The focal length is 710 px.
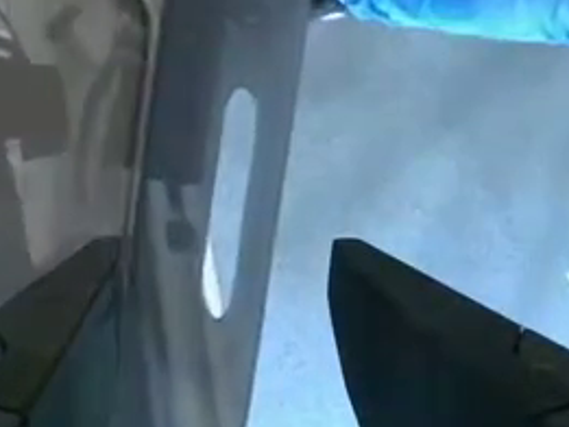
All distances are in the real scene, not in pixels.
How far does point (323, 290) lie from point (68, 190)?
3.458ft

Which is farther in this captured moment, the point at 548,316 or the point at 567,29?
the point at 548,316

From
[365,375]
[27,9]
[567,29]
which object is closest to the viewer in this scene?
[365,375]

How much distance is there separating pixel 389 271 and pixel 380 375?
0.013 m

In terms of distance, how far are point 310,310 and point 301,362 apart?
0.098 metres

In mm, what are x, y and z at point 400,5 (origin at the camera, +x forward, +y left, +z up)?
(1007, -160, 294)

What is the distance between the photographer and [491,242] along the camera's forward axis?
4.573 feet

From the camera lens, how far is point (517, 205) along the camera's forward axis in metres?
1.399

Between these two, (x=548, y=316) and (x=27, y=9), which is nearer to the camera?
(x=27, y=9)

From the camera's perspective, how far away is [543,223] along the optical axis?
1440mm

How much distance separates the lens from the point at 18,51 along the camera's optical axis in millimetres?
206

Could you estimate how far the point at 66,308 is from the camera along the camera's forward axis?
0.077 metres

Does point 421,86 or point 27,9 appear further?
point 421,86

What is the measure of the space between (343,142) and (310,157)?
64 mm

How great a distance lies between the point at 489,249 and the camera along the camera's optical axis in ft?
4.579

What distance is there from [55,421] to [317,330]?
1.227m

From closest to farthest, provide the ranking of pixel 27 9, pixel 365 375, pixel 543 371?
pixel 543 371, pixel 365 375, pixel 27 9

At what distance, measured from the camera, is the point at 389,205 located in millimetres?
1271

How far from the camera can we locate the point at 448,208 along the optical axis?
4.356ft

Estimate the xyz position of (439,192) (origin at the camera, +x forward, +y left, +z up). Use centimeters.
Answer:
(131.2, -26.8, 4.0)

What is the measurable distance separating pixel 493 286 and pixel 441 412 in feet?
4.596

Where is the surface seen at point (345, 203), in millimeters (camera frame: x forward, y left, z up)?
(1233, -99, 19)

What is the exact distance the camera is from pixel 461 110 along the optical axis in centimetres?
128.9
